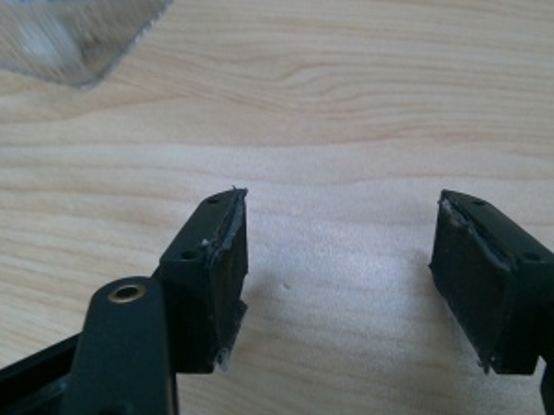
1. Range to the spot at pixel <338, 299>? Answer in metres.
0.108 meters
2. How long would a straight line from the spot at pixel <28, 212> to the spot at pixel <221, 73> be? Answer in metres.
0.083 meters
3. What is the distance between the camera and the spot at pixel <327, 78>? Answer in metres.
0.150 meters
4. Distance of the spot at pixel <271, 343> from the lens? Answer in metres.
0.105 meters
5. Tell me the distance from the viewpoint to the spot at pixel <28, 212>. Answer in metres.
0.137 meters
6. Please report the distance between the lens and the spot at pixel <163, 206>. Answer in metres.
0.131 meters
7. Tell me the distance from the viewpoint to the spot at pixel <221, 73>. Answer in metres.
0.159 meters
